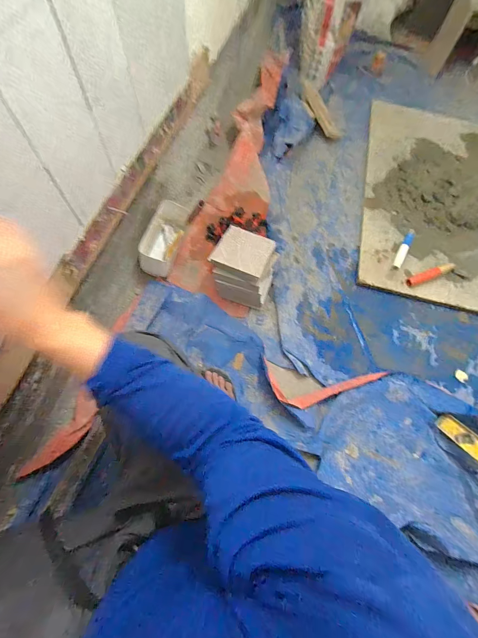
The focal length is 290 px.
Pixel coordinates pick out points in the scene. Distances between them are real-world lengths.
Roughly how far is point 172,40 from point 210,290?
0.650 metres

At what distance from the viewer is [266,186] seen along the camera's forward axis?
1.146 m

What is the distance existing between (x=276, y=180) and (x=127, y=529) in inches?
46.54

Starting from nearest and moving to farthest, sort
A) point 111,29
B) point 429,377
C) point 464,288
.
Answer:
1. point 111,29
2. point 429,377
3. point 464,288

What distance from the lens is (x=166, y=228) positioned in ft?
3.356

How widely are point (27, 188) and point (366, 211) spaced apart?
3.704 feet

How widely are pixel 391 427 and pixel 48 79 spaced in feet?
3.558

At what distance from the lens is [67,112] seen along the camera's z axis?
0.472 metres

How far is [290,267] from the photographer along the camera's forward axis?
1.037 metres

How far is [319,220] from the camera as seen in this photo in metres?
1.149

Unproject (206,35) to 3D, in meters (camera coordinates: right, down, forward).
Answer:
(-0.098, -0.842, 0.856)

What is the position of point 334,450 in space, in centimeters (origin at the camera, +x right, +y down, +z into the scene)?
(27.1, 37.1, 81.3)

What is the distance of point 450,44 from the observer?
4.726 feet

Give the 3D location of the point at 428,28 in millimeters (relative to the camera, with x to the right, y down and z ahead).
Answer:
(1018, -1557, 1544)

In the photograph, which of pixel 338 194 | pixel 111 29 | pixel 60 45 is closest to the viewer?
pixel 60 45

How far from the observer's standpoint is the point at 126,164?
66.2 cm

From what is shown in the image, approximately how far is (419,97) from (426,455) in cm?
168.6

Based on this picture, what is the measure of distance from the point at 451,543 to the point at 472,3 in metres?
2.163

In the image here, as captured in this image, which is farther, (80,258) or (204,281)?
(204,281)

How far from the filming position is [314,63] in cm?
133.8

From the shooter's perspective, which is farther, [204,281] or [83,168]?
[204,281]

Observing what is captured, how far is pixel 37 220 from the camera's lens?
48.0 centimetres
